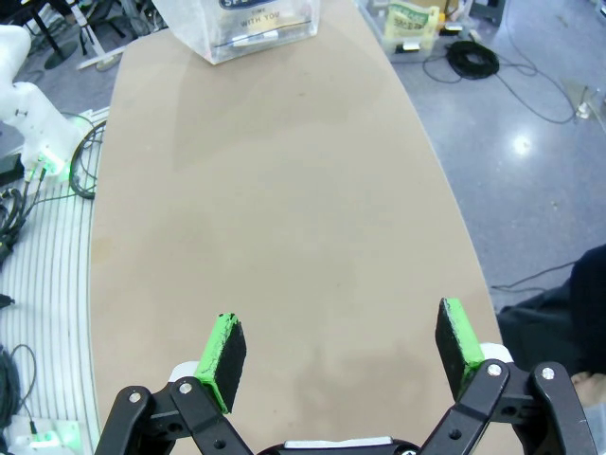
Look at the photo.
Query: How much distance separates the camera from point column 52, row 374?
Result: 555 millimetres
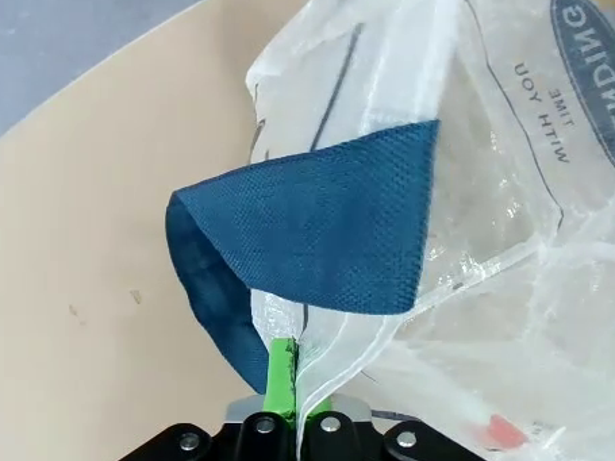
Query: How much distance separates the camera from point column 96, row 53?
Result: 1296 millimetres
